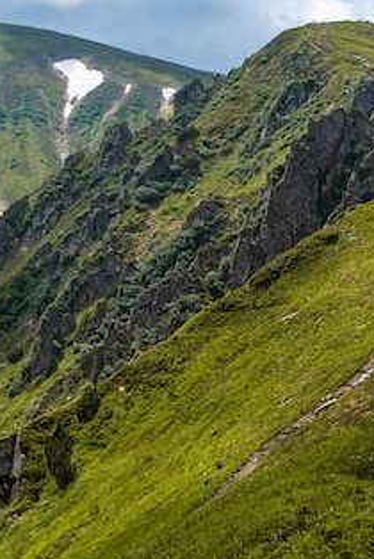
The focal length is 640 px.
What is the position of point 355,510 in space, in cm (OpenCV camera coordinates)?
(558, 762, 2045)

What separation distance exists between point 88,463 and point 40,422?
1204 centimetres

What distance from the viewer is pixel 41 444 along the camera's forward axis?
6986cm

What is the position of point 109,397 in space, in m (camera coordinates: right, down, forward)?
(-8.95, 13.76, 72.38)

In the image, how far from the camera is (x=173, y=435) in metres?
59.9

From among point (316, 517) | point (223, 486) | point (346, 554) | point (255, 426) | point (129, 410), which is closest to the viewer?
point (346, 554)

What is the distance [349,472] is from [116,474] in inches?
1362

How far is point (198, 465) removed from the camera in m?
48.9

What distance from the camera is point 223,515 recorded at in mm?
29504

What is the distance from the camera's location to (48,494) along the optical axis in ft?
205

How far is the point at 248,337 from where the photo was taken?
72355mm

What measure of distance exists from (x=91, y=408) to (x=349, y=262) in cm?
3538

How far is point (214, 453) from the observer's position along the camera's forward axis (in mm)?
49792

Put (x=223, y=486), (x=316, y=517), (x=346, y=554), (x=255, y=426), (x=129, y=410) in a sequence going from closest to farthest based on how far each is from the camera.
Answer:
(x=346, y=554) → (x=316, y=517) → (x=223, y=486) → (x=255, y=426) → (x=129, y=410)

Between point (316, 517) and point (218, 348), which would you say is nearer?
point (316, 517)

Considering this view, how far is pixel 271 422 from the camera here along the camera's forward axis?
49.4 metres

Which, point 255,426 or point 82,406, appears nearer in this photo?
point 255,426

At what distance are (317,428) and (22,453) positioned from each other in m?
40.2

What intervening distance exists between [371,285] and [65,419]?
37021 mm

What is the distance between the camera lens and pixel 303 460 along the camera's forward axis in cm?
3072

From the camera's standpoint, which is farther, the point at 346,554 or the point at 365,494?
the point at 365,494

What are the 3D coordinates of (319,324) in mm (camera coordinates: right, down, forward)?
(13496, 4864, 66006)

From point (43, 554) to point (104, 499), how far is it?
6927 mm
